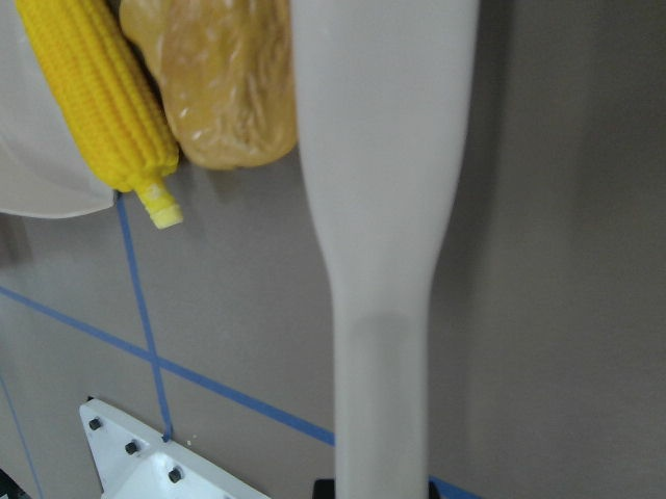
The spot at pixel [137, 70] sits 10.1 in from the camera.
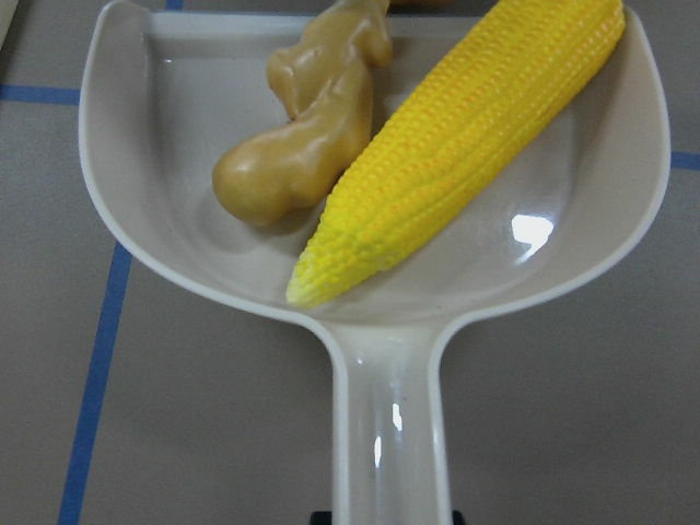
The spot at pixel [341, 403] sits 5.9 in from the camera.
